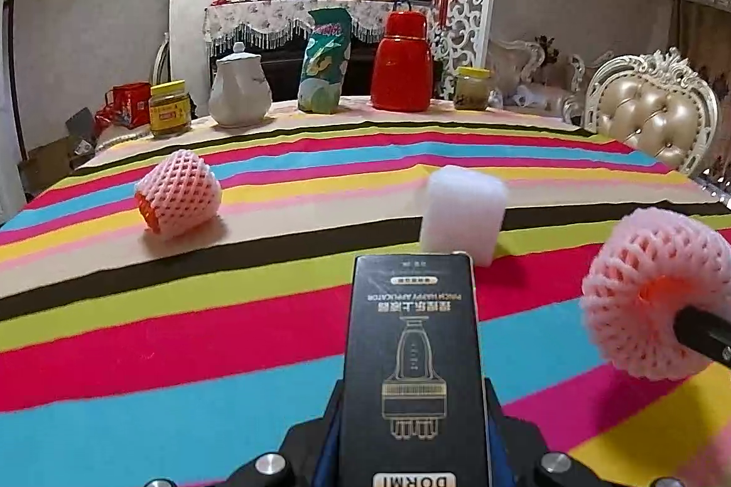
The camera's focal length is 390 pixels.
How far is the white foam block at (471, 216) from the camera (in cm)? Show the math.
Real span ≈ 6.1 cm
Edge pixels: (424, 205), (502, 224)
Span in the image = sqrt((502 - 424)^2 + (224 - 205)^2) = 80 px
Depth = focal length * real span / span in the image = 390 * 6.1 / 80 = 29.7 cm
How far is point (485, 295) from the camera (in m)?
0.284
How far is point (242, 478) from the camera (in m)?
0.070
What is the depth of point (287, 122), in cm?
66.6
